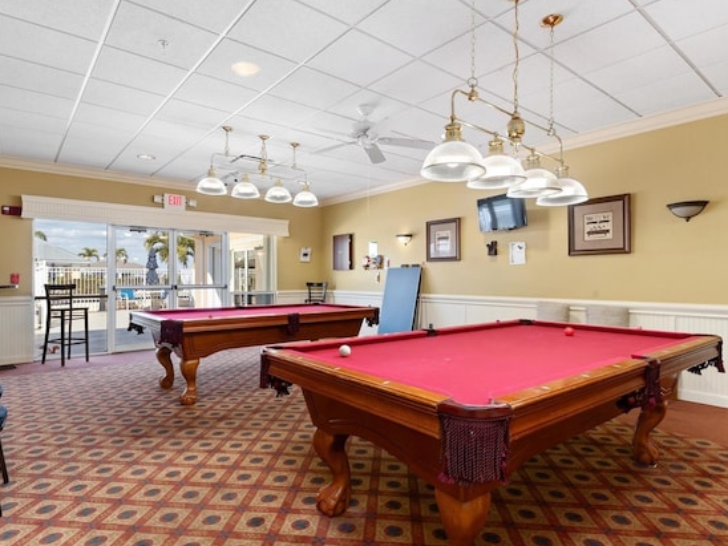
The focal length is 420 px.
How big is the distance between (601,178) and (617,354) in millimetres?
2776

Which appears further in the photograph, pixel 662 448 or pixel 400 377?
pixel 662 448

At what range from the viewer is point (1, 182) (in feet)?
17.9

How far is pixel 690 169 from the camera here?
396 cm

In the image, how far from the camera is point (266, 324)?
13.4 ft

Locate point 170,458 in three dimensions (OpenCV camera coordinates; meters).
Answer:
(-1.25, 1.20, 2.72)

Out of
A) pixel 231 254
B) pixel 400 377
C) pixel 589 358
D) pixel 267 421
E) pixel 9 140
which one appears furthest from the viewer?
pixel 231 254

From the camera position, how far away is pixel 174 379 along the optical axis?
471cm

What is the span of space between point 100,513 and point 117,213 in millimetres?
5228

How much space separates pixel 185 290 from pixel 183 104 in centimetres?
403

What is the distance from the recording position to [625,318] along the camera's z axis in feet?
13.9

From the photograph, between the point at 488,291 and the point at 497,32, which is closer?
the point at 497,32

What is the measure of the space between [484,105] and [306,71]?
1671 millimetres

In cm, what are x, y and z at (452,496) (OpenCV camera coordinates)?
(31, 79, 150)

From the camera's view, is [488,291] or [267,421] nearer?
[267,421]

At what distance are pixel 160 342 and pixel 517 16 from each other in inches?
153

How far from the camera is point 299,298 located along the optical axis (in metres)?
8.27

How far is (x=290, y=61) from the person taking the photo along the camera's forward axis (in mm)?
3046

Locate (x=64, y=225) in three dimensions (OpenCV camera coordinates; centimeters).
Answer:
(-470, -75, 659)

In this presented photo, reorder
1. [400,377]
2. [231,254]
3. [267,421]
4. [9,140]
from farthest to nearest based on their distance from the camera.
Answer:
[231,254] → [9,140] → [267,421] → [400,377]

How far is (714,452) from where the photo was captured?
2.89m

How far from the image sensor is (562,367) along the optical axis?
208 cm

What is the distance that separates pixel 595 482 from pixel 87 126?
17.4 feet
